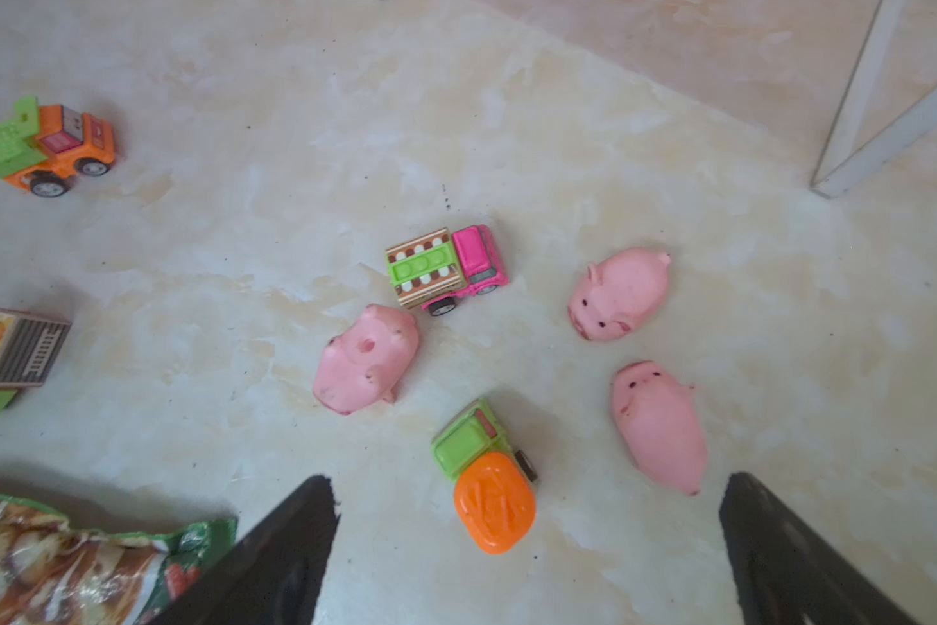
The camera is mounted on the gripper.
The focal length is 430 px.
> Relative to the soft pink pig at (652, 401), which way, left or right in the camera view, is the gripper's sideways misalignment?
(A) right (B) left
B
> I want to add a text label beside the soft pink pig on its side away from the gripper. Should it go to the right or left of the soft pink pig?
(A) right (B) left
A
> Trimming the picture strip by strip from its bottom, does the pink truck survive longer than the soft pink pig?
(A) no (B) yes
B
